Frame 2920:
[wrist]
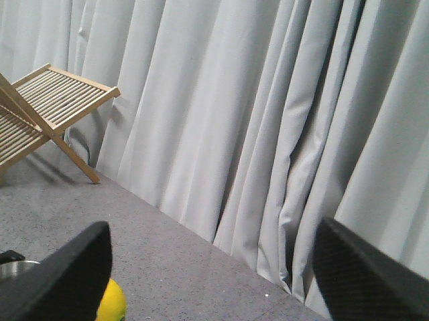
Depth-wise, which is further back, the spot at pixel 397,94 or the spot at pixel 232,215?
The spot at pixel 232,215.
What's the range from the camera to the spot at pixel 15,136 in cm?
Around 80.4 cm.
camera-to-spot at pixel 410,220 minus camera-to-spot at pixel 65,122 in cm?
Around -26.8 cm.
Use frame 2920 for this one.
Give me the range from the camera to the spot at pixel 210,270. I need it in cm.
Around 63.3 cm.
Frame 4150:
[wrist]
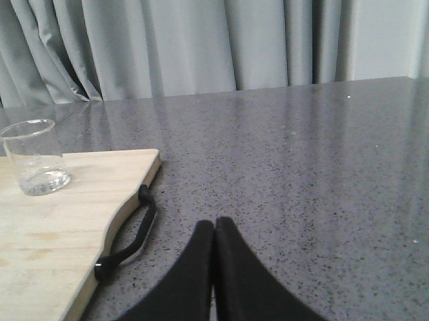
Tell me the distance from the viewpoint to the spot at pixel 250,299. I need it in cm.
Around 6.9 cm.
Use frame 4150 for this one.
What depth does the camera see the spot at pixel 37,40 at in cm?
Around 66.1 cm.
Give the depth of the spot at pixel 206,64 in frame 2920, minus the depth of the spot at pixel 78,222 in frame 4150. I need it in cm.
54.1 cm.
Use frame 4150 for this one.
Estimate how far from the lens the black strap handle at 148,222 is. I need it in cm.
Around 26.4 cm.
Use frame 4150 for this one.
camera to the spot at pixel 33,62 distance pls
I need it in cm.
Around 70.8 cm.
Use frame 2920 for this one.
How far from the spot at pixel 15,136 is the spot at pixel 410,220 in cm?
Around 85.9 cm.
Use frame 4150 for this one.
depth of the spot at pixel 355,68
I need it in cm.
Around 69.5 cm.
